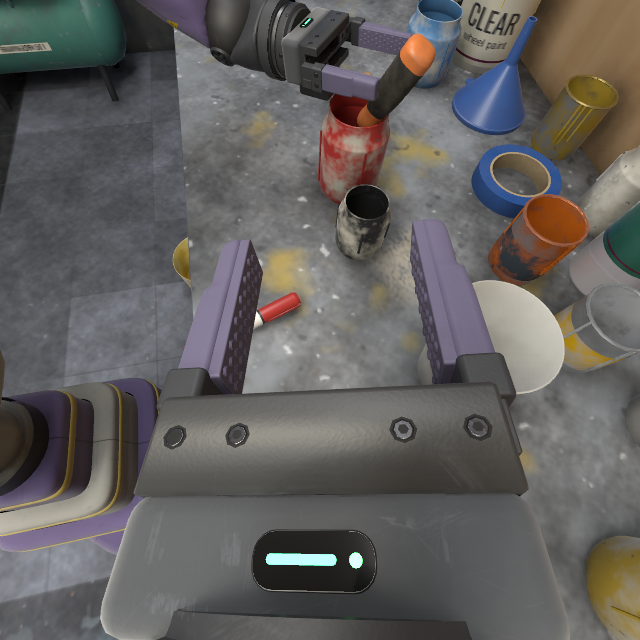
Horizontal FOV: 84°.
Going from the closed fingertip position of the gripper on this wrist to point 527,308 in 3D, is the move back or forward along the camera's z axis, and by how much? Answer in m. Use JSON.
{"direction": "forward", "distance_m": 0.185}

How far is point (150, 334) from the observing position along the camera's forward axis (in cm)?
125.8

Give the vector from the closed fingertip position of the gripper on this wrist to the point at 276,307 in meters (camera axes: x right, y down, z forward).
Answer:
(-0.053, 0.012, 0.268)

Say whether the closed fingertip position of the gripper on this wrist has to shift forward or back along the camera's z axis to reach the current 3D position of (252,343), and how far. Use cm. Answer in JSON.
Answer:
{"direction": "forward", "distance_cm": 26.8}

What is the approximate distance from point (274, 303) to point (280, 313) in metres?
0.01

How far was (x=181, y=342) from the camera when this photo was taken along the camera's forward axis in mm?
1251

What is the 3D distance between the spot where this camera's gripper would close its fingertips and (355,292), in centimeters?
30.2

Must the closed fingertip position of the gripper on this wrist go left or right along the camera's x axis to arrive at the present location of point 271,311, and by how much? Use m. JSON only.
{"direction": "left", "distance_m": 0.058}

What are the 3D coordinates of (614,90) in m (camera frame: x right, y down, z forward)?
(0.390, -0.304, 0.472)

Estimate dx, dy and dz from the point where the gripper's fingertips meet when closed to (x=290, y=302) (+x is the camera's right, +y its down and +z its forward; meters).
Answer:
(-0.037, 0.006, 0.272)

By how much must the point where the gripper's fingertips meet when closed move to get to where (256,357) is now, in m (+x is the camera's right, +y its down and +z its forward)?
(-0.074, 0.067, 0.261)

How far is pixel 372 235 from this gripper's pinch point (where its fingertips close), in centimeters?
28.2

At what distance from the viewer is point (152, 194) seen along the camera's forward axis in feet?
4.96

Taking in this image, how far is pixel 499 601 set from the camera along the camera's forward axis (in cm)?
4.8

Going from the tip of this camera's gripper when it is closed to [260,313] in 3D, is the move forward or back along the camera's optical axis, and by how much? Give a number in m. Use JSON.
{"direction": "forward", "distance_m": 0.264}

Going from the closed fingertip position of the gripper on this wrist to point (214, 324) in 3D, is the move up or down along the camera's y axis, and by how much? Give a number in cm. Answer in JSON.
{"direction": "down", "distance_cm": 2.7}

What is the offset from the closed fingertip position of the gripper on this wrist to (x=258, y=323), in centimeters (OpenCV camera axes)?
(-7.2, 3.0, 26.4)

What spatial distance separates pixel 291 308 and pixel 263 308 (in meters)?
0.03

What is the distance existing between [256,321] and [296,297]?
0.171 ft

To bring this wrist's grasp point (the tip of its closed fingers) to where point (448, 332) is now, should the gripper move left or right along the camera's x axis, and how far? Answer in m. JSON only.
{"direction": "right", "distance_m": 0.028}
